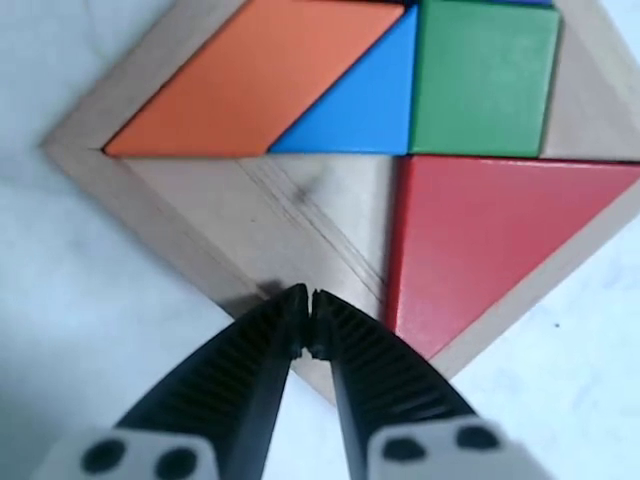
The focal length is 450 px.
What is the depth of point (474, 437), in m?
0.07
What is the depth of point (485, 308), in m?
0.14
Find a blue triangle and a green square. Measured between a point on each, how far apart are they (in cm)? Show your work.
Blue triangle: at (361, 115), depth: about 11.2 cm
Green square: at (485, 57), depth: about 11.3 cm
Gap across the image: about 3.4 cm
Depth gap = 11.3 - 11.2 = 0.1 cm
Straight-line distance = sqrt(gap across the image^2 + depth gap^2) = sqrt(3.4^2 + 0.1^2) = 3.4 cm
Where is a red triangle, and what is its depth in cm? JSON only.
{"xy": [478, 222], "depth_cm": 12.7}
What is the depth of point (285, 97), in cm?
10.8
